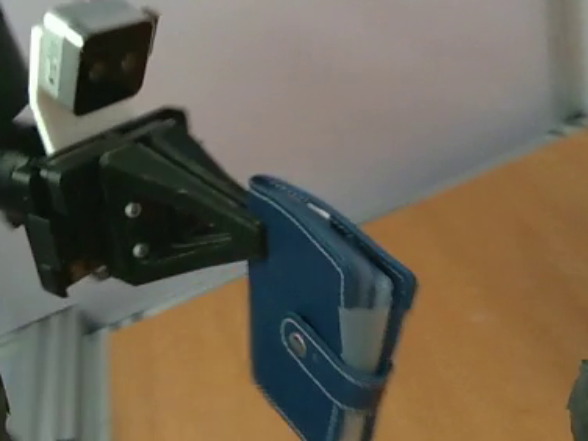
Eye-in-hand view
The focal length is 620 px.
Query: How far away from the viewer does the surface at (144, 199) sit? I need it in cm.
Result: The camera is 27.6 cm from the surface at (144, 199).
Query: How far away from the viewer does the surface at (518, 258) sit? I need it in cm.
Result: The camera is 65.6 cm from the surface at (518, 258).
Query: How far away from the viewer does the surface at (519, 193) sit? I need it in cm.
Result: The camera is 73.0 cm from the surface at (519, 193).
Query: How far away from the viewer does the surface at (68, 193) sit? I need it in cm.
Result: The camera is 26.3 cm from the surface at (68, 193).
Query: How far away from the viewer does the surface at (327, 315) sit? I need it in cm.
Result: The camera is 22.7 cm from the surface at (327, 315).
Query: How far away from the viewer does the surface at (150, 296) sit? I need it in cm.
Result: The camera is 81.4 cm from the surface at (150, 296).
